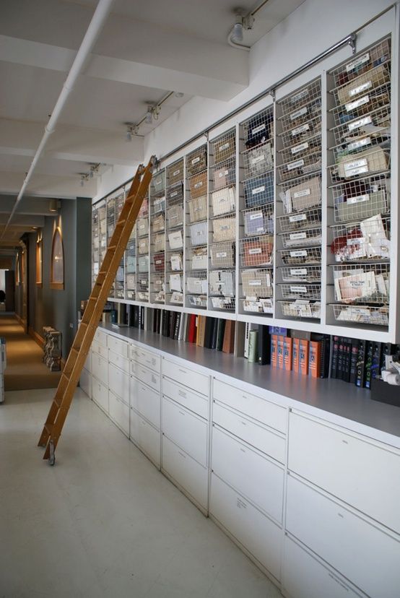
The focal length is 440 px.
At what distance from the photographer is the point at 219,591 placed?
2.22 meters

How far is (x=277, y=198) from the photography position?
8.95ft

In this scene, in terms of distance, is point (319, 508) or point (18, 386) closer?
point (319, 508)

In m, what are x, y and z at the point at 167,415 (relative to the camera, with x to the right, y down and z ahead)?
(-0.25, 0.92, 3.49)

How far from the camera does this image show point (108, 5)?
206cm

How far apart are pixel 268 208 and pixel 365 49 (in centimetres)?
104

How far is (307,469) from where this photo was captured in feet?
6.80

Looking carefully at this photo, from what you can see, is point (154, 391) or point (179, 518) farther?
point (154, 391)

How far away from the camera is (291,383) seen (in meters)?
2.47

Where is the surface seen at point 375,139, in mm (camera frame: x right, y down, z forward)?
(841, -762, 2113)

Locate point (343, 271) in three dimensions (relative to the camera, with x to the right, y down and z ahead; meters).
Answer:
(0.75, -0.15, 2.32)

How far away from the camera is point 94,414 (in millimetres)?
5180

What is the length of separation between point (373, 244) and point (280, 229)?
709mm

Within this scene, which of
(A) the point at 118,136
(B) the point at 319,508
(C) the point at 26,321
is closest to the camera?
(B) the point at 319,508

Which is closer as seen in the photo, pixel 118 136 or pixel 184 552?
pixel 184 552

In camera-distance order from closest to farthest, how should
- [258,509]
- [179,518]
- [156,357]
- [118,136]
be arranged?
[258,509] → [179,518] → [156,357] → [118,136]

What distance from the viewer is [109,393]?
5023mm

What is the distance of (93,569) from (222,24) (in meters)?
3.32

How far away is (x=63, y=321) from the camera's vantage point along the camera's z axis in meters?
7.80

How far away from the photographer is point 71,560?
8.09 feet

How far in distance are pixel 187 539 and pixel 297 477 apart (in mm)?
971

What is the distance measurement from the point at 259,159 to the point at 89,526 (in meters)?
2.61

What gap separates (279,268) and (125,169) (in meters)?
3.26
